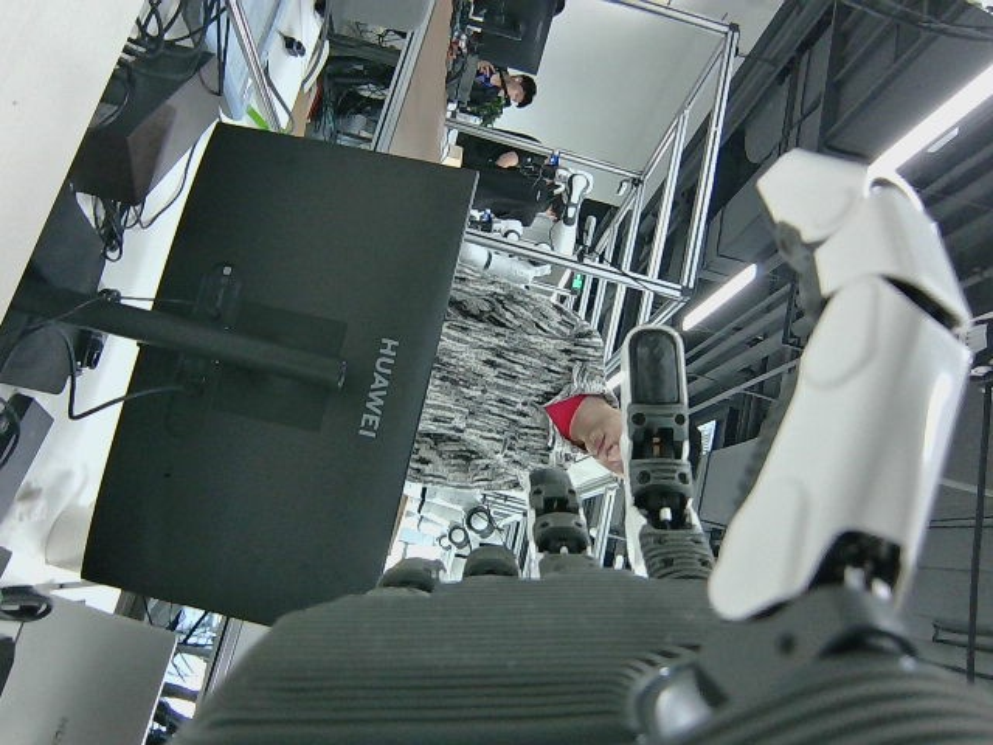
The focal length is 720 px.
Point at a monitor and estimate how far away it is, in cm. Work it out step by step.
Pixel: (253, 488)
Edges: (221, 612), (334, 146)
Size in pixels = sqrt((334 - 221)^2 + (612 - 146)^2) = 480 px
True size ≈ 52.3 cm
Depth = focal length * true size / size in pixels = 720 * 52.3 / 480 = 78.5 cm
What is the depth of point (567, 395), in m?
1.677
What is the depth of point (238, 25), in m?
0.844
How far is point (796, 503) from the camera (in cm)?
9.9
